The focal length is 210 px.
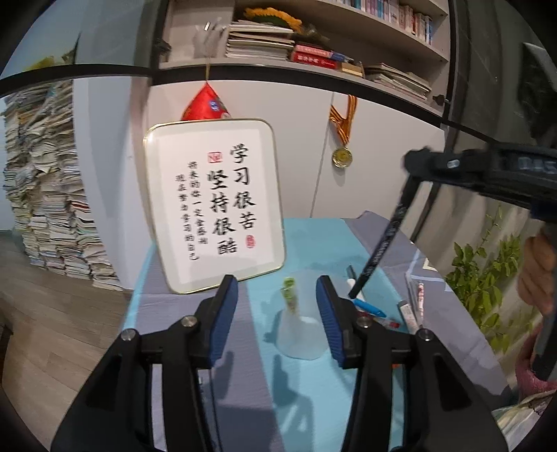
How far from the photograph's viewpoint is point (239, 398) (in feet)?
0.570

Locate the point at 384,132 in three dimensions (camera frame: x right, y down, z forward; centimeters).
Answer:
(34.2, -31.1, 58.9)

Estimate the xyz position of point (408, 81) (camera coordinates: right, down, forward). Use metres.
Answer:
(0.512, -0.577, 0.583)

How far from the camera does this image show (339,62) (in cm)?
47.0

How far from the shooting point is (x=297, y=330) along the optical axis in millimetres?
187

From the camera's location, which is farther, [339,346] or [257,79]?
[257,79]

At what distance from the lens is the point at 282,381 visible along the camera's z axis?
19.8 centimetres

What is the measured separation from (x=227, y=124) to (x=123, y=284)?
838mm

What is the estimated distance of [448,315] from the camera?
0.278 m

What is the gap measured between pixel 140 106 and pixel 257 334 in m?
0.608

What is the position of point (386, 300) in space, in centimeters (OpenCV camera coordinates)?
(17.9, 12.4, 31.1)

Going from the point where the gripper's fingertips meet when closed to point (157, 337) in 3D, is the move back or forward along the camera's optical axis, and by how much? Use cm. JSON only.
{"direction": "back", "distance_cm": 6.3}

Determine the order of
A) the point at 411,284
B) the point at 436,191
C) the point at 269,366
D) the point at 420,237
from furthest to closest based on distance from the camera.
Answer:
the point at 420,237, the point at 436,191, the point at 411,284, the point at 269,366

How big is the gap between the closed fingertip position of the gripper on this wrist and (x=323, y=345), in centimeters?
13.5

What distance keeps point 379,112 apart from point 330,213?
0.391 m

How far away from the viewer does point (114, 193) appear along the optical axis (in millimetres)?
494

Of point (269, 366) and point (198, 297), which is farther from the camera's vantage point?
point (198, 297)

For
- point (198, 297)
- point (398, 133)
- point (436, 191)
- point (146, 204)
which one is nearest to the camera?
point (198, 297)

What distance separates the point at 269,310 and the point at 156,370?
0.177 metres

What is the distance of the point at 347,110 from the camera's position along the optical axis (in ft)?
1.769

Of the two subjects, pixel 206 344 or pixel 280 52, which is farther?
pixel 280 52

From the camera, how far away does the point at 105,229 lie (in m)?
0.554

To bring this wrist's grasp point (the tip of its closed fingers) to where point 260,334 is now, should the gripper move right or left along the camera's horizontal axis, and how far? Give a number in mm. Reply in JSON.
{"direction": "left", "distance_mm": 25}

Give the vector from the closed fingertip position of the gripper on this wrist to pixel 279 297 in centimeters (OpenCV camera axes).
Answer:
(-0.1, 7.0, 17.4)

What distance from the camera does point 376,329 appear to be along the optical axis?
7.1cm

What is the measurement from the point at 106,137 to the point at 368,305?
2.321 feet

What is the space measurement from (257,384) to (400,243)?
433 mm
